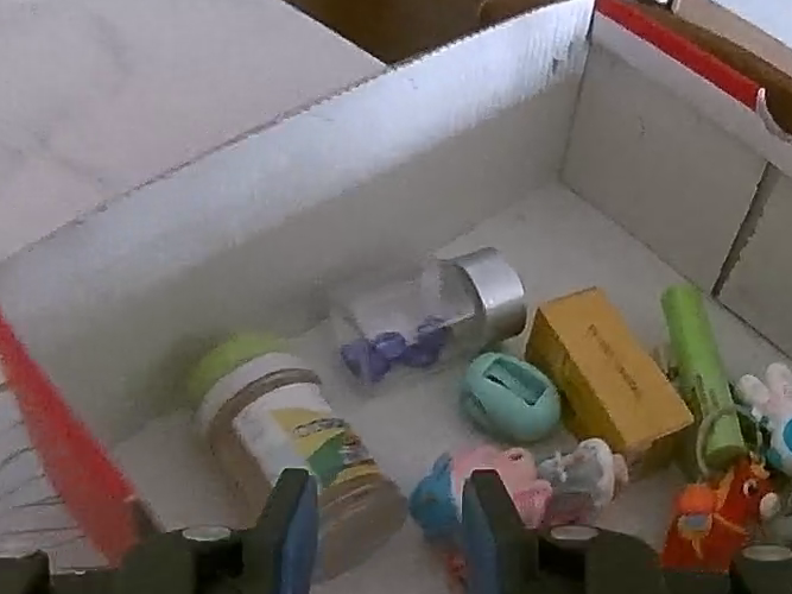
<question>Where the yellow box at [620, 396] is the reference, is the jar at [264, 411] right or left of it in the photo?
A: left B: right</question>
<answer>A: left</answer>
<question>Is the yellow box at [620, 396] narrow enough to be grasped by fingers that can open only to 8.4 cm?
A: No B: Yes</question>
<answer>B: Yes</answer>
